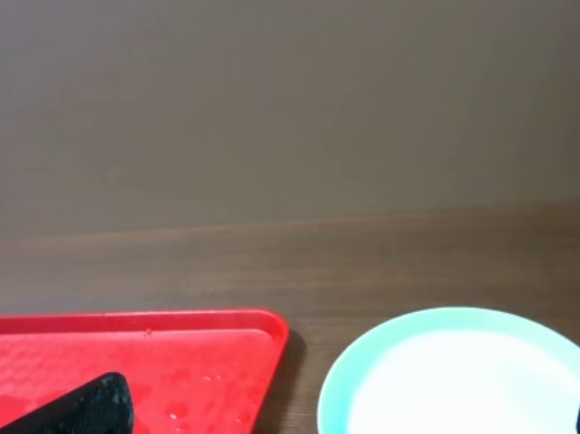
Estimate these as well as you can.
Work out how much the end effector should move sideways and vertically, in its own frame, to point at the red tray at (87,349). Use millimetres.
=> Left 251 mm / down 213 mm
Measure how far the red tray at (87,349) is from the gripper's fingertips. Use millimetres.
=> Roughly 425 mm
